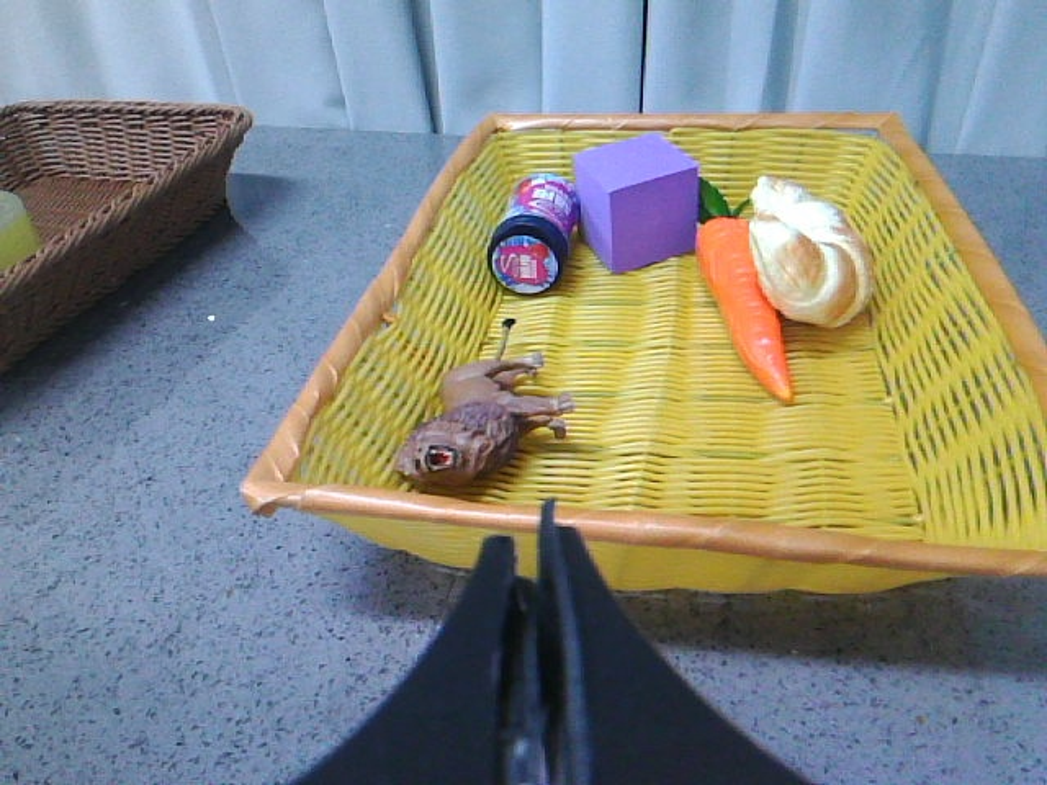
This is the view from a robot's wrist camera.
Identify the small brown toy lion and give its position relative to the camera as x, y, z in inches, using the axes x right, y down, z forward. (-0.8, 1.1, 13.2)
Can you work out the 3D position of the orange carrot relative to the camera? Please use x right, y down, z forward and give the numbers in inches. (4.7, -2.3, 18.0)
